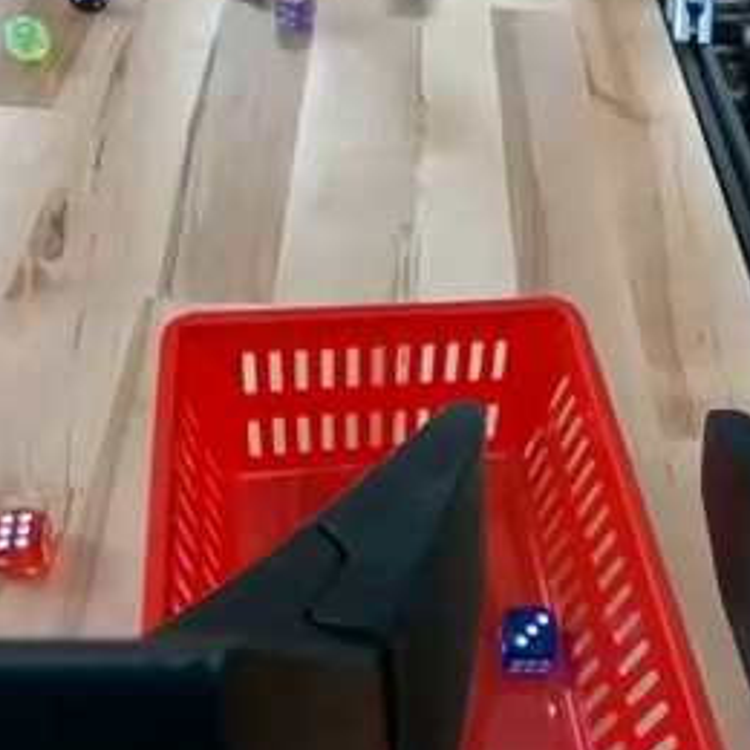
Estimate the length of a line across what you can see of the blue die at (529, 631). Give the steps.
Physical size ≈ 1.8 cm
Endpoints: (529, 604), (529, 676)
Size in the image = 676 - 604 = 72 px
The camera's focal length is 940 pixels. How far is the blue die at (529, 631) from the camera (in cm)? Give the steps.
Depth = focal length * physical size / size in the image = 940 * 1.8 / 72 = 23.5 cm
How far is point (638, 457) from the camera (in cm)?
30.7
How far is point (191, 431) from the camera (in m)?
0.240
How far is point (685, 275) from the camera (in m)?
0.371
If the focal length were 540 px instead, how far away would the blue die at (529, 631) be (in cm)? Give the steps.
Depth = focal length * physical size / size in the image = 540 * 1.8 / 72 = 13.5 cm
